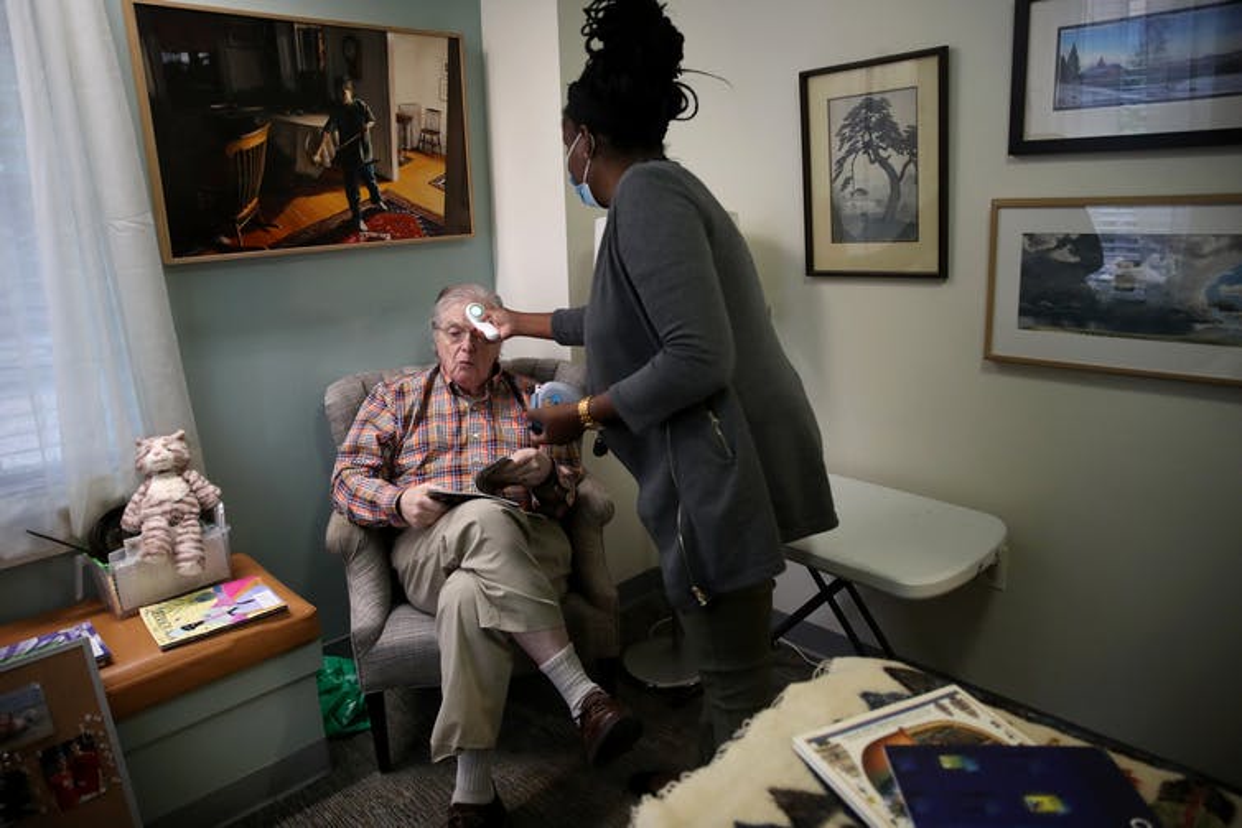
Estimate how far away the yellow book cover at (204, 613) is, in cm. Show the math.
Endpoints: (148, 631), (276, 591)
True size ≈ 30.6 cm
Size in pixels = √((276 - 148)² + (631 - 591)²) = 134 px
Focal length ≈ 850 px
Depth = focal length × true size / size in pixels = 850 × 30.6 / 134 = 194.1 cm
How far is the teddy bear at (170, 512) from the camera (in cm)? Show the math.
Endpoints: (182, 429), (153, 560)
True size ≈ 31.2 cm
Size in pixels = √((182 - 153)² + (560 - 429)²) = 134 px
Depth = focal length × true size / size in pixels = 850 × 31.2 / 134 = 197.9 cm
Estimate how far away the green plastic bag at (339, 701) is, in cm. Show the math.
Endpoints: (334, 654), (348, 735)
True size ≈ 22.2 cm
Size in pixels = √((348 - 334)² + (735 - 654)²) = 82 px
Depth = focal length × true size / size in pixels = 850 × 22.2 / 82 = 230.1 cm
